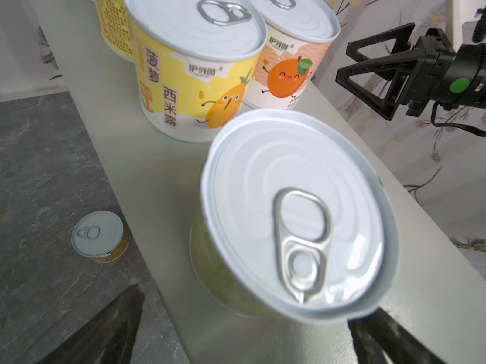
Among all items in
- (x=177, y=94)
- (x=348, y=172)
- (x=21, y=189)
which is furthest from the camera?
(x=21, y=189)

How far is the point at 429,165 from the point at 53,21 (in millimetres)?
813

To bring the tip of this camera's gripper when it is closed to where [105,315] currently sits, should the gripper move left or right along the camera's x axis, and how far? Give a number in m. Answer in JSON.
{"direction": "left", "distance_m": 0.049}

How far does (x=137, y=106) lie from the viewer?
0.14 metres

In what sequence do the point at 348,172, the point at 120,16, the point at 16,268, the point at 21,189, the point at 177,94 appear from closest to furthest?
the point at 348,172, the point at 177,94, the point at 120,16, the point at 16,268, the point at 21,189

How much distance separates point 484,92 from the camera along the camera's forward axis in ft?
0.70

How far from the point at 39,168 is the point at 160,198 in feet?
1.59

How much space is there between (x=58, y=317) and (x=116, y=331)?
1.294ft

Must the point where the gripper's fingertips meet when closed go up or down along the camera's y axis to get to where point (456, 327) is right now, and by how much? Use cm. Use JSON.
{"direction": "down", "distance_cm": 4.2}

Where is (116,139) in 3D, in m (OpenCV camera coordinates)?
(-0.079, -0.025, 0.127)

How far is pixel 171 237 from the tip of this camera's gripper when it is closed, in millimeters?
47

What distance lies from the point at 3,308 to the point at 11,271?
5.2 centimetres

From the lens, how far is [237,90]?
11.6cm

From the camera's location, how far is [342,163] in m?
0.09

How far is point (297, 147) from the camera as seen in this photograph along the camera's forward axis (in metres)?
0.09

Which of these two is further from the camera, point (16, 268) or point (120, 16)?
point (16, 268)

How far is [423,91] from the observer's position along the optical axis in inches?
8.55

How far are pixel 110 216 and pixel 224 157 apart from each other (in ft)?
1.25

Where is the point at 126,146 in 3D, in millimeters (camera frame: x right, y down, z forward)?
(-72, -21, 126)

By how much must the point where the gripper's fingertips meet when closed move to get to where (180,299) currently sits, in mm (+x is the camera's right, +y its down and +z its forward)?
(-30, 4, 5)

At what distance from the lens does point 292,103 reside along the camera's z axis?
17.9 centimetres

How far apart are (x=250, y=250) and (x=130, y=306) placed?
0.06m

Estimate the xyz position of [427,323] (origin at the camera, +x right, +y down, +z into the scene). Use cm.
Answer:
(11.9, 8.5, 13.1)

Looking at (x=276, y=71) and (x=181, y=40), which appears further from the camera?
(x=276, y=71)

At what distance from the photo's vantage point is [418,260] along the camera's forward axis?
153mm

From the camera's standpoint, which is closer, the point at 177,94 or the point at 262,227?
the point at 262,227

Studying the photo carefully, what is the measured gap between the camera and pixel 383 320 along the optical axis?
7.3cm
